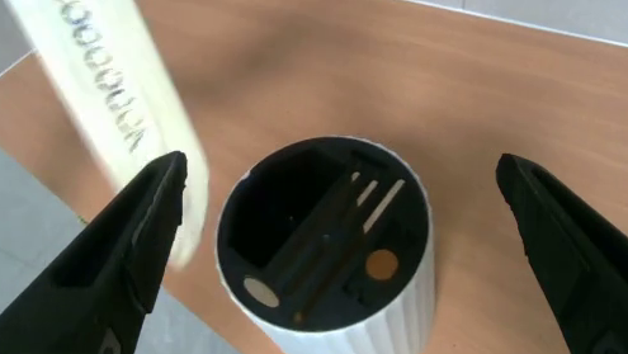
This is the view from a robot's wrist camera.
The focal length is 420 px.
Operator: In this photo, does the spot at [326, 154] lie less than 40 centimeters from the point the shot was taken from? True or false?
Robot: true
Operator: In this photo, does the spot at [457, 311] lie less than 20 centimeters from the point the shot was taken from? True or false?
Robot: false
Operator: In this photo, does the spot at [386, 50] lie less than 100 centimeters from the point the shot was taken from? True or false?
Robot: true
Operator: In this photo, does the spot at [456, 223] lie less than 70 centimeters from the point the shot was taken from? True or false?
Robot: true
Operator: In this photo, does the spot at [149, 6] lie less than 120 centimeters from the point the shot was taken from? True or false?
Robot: true
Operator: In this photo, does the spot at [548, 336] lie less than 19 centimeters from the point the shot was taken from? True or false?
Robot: false
